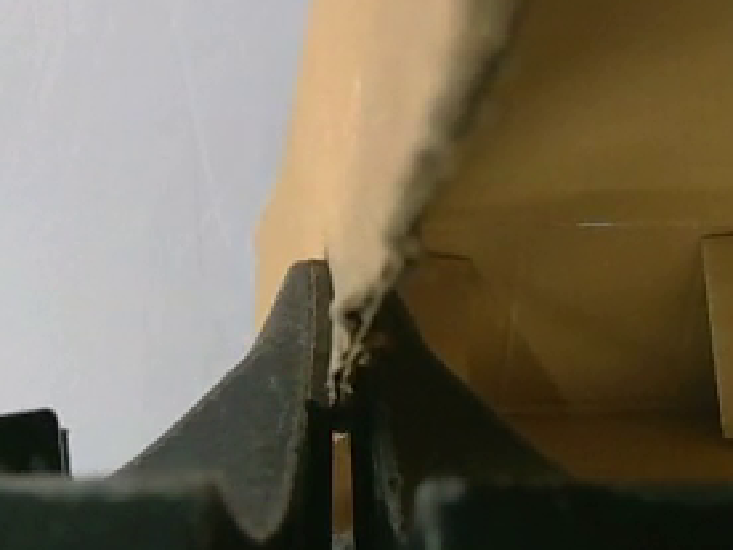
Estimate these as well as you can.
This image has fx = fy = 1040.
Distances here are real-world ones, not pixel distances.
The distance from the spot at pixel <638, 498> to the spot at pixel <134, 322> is 71.6 centimeters.
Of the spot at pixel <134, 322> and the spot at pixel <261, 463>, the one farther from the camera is the spot at pixel <134, 322>.
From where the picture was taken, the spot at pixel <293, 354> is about 11.1 centimeters away.
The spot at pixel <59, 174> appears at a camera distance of 72.1 centimeters.
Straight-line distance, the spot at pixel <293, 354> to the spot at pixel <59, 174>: 64.9 centimeters.
